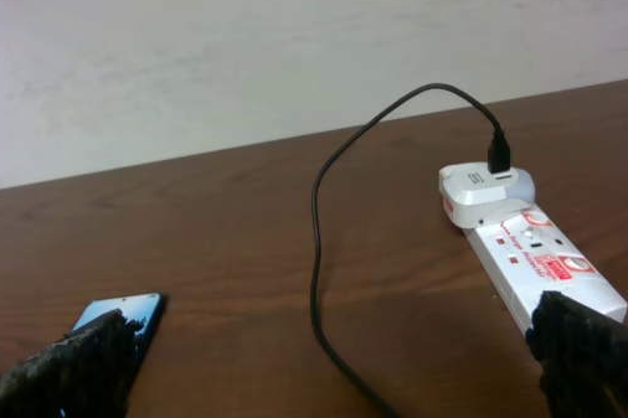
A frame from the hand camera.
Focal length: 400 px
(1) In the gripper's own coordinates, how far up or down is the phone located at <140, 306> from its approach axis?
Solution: 16.2 centimetres down
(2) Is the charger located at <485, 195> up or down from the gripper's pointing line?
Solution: down
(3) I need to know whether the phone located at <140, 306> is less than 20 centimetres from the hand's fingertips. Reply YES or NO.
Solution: NO
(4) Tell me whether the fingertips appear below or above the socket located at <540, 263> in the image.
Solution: below
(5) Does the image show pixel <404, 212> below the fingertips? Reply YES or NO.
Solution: NO
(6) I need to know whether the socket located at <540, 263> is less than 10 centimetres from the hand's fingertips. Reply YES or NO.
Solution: NO
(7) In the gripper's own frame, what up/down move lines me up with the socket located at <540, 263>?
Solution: 9.3 centimetres down
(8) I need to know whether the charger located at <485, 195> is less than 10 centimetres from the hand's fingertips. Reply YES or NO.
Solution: NO
